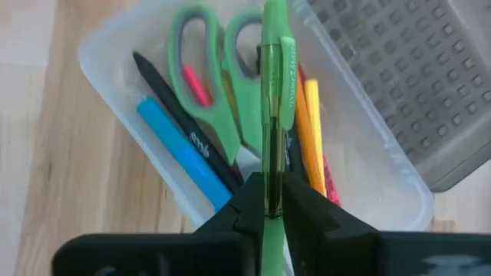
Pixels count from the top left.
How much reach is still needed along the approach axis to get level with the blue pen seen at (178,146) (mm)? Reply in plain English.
Measured along the approach axis, the fingertips are short of the blue pen seen at (178,146) by 45 mm.
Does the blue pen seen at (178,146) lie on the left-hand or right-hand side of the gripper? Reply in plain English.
Horizontally, the blue pen seen at (178,146) is offset from the gripper to the left.
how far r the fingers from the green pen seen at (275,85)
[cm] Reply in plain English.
Measured from the fingertips, the green pen seen at (275,85) is 4.2 cm away.
